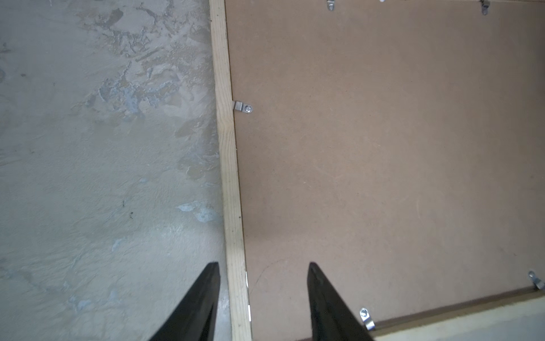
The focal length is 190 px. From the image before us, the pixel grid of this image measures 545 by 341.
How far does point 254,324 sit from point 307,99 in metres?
0.20

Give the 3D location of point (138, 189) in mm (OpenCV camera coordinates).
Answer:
(-108, 20, 167)

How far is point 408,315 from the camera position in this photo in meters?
0.18

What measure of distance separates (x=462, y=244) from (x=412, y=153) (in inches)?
4.01

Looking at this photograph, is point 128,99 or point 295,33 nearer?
point 128,99

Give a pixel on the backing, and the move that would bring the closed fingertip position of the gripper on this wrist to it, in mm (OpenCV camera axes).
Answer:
(383, 162), offset (127, -53, 104)

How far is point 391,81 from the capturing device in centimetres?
21.1

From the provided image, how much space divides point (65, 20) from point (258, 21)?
179 millimetres

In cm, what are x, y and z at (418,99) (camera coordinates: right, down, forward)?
(17.5, -6.9, 21.3)

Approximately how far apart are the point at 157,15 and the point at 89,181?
0.518ft

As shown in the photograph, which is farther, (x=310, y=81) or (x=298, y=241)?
(x=310, y=81)

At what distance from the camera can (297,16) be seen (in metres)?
0.21

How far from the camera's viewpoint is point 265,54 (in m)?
0.20

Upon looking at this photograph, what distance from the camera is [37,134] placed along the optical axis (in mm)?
161

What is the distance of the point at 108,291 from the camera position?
155 millimetres

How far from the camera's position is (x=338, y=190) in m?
0.19

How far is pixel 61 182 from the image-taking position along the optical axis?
160 mm
